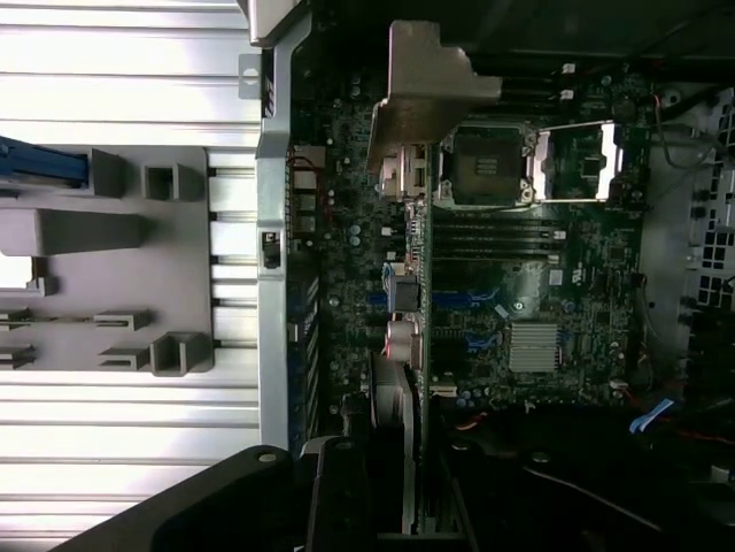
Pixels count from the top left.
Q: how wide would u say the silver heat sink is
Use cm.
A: For the silver heat sink, the width is 4.2 centimetres.
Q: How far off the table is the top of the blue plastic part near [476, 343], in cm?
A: The top of the blue plastic part near [476, 343] is 3.0 centimetres above the table.
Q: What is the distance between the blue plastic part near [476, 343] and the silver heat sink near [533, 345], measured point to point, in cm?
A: The 3D distance between the blue plastic part near [476, 343] and the silver heat sink near [533, 345] comes to 5.5 centimetres.
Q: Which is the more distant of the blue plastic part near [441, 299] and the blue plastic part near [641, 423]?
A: Out of the blue plastic part near [441, 299] and the blue plastic part near [641, 423], the one further from the camera is the blue plastic part near [441, 299].
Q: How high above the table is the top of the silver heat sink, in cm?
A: Measured up from the table, the highest point of the silver heat sink is at 2.0 centimetres.
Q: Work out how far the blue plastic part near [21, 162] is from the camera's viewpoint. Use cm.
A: From where the picture was taken, the blue plastic part near [21, 162] is about 29.5 centimetres away.
